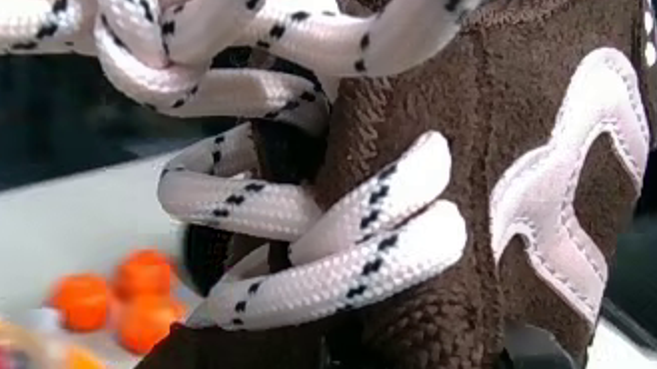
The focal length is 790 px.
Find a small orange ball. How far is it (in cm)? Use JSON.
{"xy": [84, 298], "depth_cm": 50.2}
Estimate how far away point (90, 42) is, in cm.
7.5
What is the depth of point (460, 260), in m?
0.08
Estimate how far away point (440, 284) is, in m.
0.08
